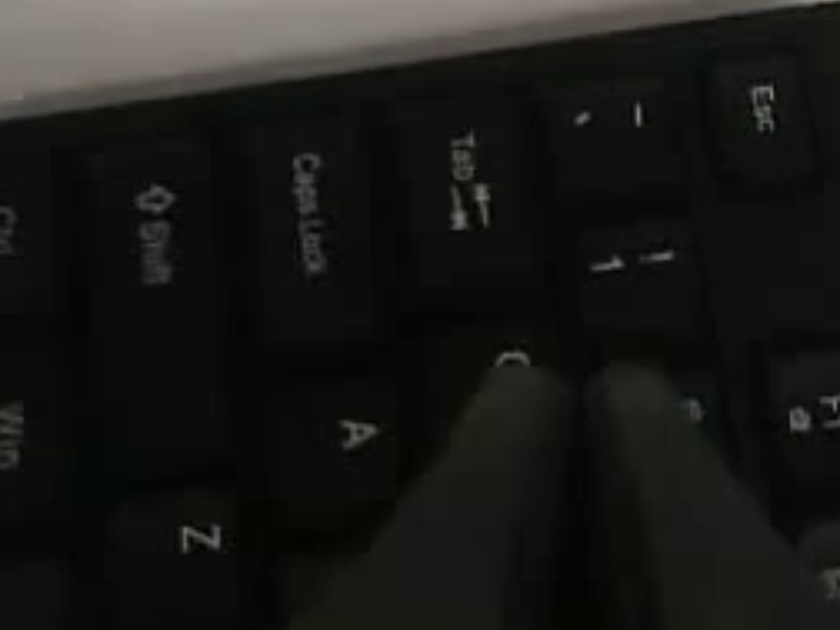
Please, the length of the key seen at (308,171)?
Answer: 0.028m
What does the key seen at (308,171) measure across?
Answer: 0.014m
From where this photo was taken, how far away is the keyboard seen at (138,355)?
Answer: 0.195m
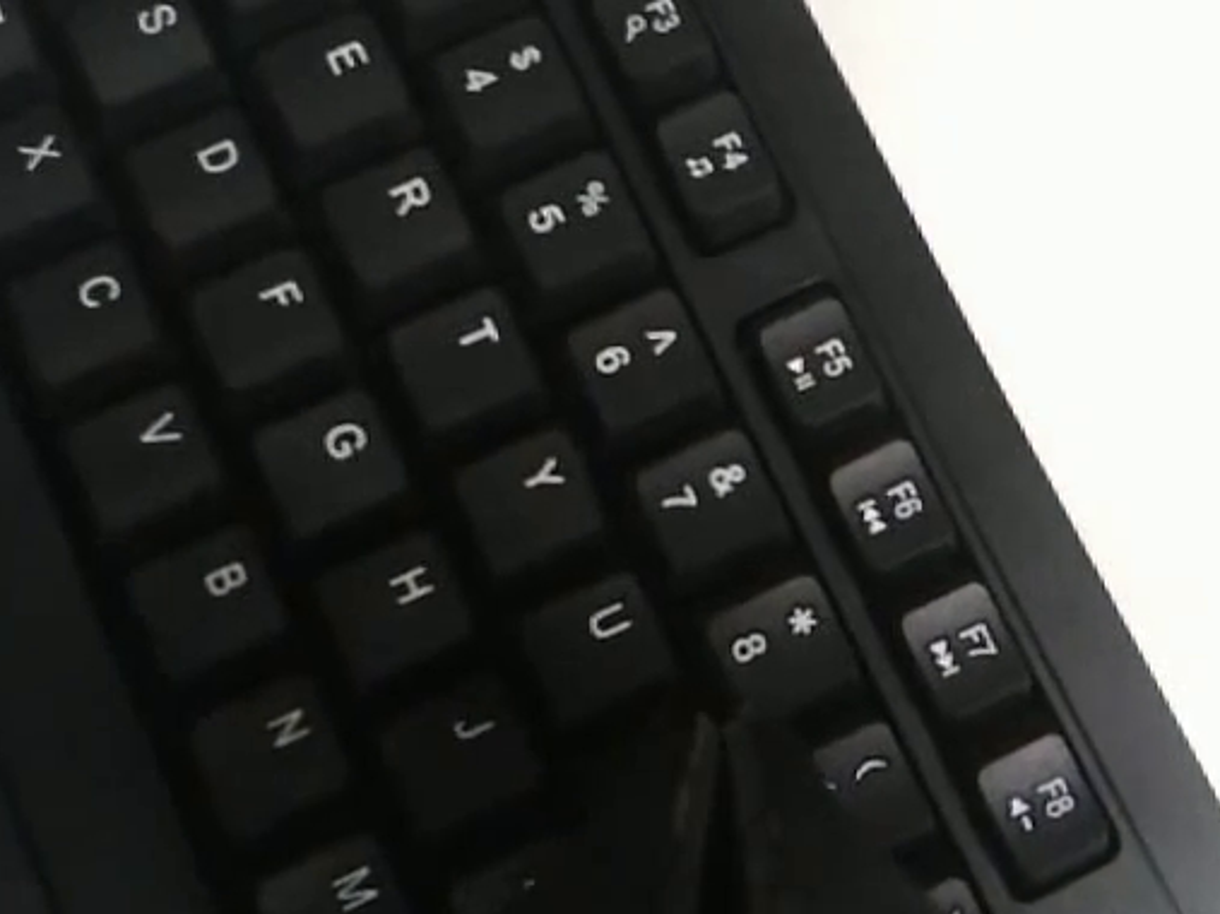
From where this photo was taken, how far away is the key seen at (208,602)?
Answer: 0.136m
